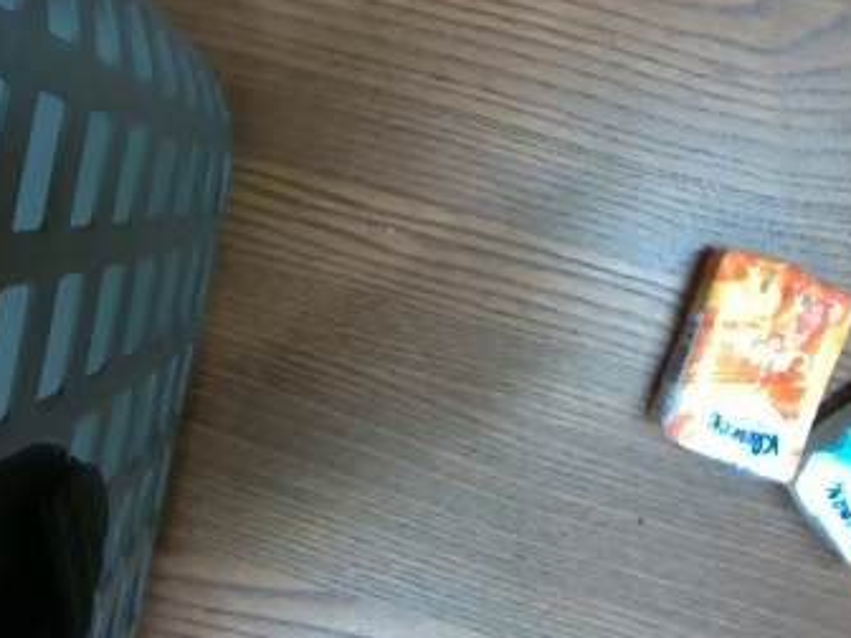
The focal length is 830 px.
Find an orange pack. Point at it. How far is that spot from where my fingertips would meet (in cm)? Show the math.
Where the fingertips would meet: at (471, 497), depth ≈ 9.5 cm
Orange pack: at (756, 355), depth ≈ 30.5 cm
Ahead = object depth - fingertip depth = 30.5 - 9.5 = 21.0 cm
Right of the fingertips ≈ 10.4 cm
Down from the fingertips ≈ 2.2 cm
Straight-line distance = √(ahead² + right² + down²) = √(21.0² + 10.4² + 2.2²) = 23.5 cm
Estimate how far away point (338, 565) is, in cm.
33.5
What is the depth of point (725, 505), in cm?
33.1
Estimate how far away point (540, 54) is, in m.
0.335
